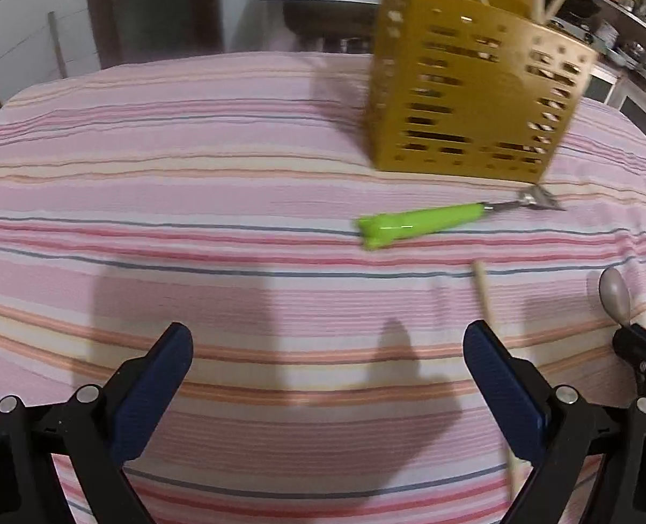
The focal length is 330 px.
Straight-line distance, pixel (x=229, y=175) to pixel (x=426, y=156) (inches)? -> 5.3 inches
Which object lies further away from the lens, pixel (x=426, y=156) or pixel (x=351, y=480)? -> pixel (x=426, y=156)
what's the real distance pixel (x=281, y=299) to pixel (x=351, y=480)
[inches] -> 3.6 inches
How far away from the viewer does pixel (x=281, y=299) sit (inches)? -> 6.4 inches
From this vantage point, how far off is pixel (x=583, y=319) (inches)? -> 6.2 inches
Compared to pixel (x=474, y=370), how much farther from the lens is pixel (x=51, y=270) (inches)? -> 2.0 inches
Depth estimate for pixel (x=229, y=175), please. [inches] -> 8.1 inches
